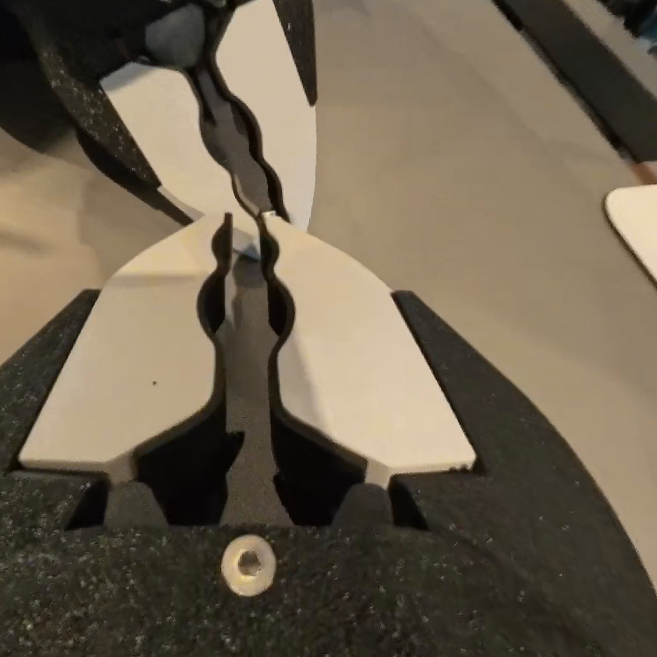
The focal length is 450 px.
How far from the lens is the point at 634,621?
0.060 meters

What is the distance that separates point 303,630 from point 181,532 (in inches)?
0.62

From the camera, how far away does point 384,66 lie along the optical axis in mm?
289

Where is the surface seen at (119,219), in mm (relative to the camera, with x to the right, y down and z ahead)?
(-87, -46, 170)

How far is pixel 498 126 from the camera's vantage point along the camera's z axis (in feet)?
1.022

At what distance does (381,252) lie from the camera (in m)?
0.223

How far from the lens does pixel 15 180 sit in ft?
0.509

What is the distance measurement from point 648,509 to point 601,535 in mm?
193

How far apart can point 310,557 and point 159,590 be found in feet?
0.053

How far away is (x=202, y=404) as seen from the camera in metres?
0.071

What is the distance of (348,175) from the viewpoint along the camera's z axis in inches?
9.22

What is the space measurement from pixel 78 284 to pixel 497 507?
5.81 inches

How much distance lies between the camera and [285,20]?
138 millimetres

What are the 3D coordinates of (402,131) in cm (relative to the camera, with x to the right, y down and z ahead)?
(4.3, -12.1, 26.8)

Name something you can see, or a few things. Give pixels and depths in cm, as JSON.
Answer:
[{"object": "black strip", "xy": [584, 60], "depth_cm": 41.2}]
